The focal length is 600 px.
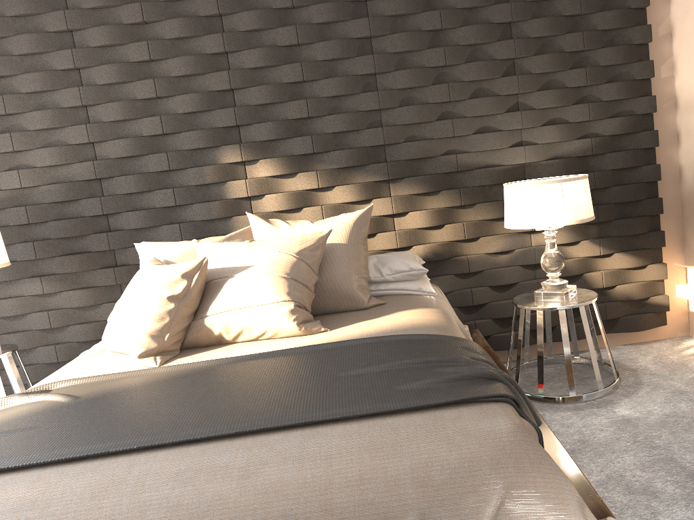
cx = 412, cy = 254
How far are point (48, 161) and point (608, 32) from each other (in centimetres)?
321

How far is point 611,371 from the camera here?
130 inches

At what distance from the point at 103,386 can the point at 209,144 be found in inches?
65.7

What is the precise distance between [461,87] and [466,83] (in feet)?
0.14

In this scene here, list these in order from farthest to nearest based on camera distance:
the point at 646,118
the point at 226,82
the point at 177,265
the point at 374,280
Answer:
the point at 646,118 → the point at 226,82 → the point at 374,280 → the point at 177,265

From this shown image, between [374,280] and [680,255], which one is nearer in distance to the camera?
[374,280]

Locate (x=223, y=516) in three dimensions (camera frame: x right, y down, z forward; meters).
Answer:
(-0.43, 0.60, 1.35)

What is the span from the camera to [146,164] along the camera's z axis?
3318 mm

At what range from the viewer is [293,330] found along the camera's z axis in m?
2.39

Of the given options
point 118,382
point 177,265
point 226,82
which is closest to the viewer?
point 118,382

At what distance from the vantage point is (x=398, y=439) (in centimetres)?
149

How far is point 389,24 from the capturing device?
3.32 metres

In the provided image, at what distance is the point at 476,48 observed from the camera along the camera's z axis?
339cm

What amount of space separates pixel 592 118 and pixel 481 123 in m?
0.64

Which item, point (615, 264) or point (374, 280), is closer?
point (374, 280)

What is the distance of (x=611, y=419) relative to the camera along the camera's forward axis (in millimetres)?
2727

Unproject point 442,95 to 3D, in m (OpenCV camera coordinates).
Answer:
(0.17, -0.90, 3.37)

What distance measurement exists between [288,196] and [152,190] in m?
0.75

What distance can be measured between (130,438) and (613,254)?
2.84 metres

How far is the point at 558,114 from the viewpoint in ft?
11.4

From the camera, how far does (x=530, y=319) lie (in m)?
3.58

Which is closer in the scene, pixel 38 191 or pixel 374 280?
pixel 374 280

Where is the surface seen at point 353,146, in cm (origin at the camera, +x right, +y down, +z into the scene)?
(-34, -61, 340)
